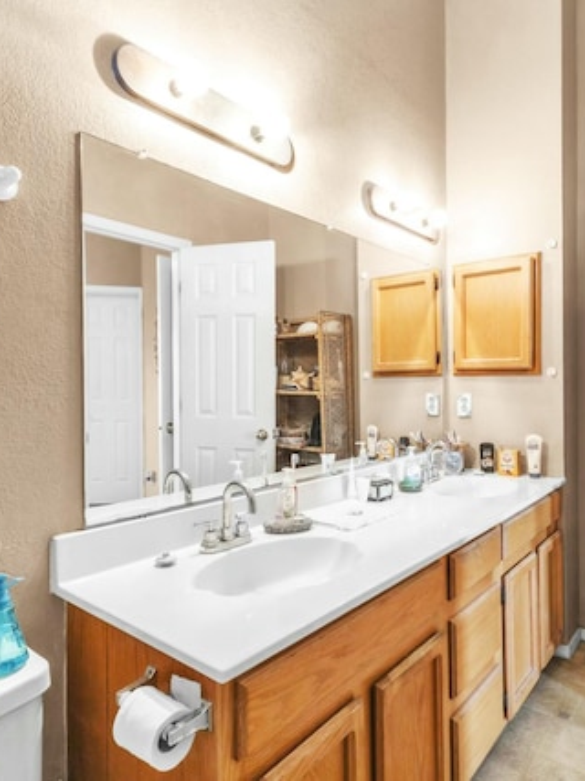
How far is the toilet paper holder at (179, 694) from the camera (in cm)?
83.4
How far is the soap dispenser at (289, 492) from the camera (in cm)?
159.0
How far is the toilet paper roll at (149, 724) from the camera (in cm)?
82.3
